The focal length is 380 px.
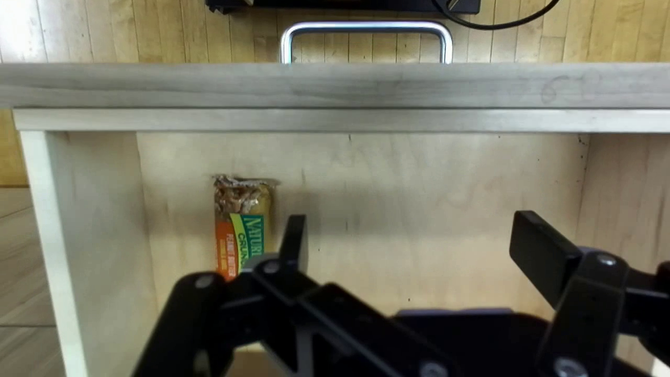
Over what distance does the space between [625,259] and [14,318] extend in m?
0.531

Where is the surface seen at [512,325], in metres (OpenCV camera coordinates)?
(0.042, 0.033, 0.093)

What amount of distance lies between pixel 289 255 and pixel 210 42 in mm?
1016

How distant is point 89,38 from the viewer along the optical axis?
100.3cm

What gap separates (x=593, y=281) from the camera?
0.101 meters

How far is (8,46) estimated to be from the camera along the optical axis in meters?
1.007

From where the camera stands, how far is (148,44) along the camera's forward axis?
3.298ft

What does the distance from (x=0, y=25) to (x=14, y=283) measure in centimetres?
90.2

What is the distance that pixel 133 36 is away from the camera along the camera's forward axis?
100.1 cm

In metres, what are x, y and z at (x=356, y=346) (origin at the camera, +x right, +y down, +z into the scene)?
(0.004, 0.033, 0.079)

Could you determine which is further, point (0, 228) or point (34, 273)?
point (0, 228)

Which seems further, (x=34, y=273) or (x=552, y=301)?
(x=34, y=273)

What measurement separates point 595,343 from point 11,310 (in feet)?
1.695

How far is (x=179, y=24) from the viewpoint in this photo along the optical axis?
39.05 inches

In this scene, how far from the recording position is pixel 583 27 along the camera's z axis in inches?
38.74

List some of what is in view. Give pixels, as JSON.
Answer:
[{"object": "wrapped granola bar", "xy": [242, 225]}]

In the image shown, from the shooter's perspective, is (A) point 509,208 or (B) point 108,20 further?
(B) point 108,20

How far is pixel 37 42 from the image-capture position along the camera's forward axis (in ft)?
3.293
